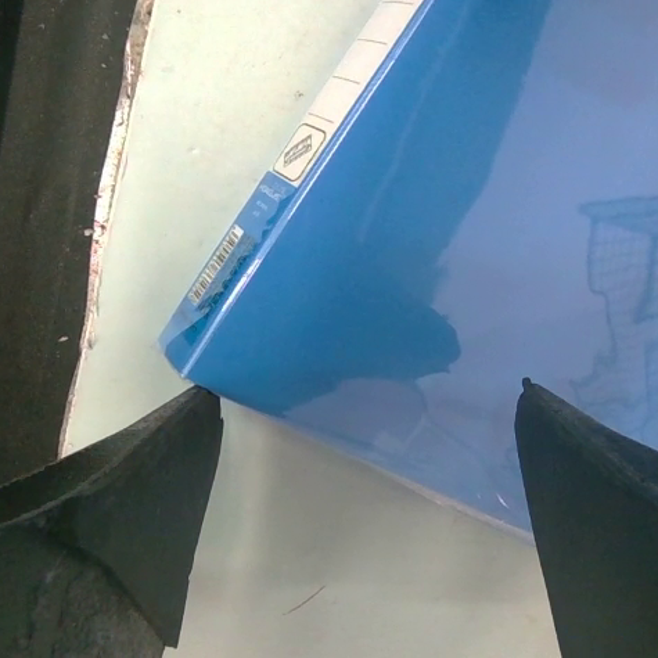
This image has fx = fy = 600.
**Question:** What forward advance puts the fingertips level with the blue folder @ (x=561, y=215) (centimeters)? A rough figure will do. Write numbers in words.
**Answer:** five centimetres

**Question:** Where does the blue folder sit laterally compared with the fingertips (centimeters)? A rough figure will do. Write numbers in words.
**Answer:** right: five centimetres

